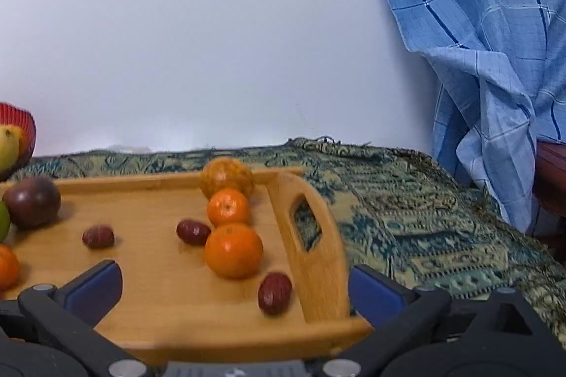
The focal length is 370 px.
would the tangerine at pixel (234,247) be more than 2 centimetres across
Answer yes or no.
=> yes
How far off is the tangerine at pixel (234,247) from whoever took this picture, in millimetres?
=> 247 millimetres
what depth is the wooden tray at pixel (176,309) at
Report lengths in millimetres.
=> 229 millimetres
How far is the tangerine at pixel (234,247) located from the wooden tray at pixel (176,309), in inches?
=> 2.3 inches
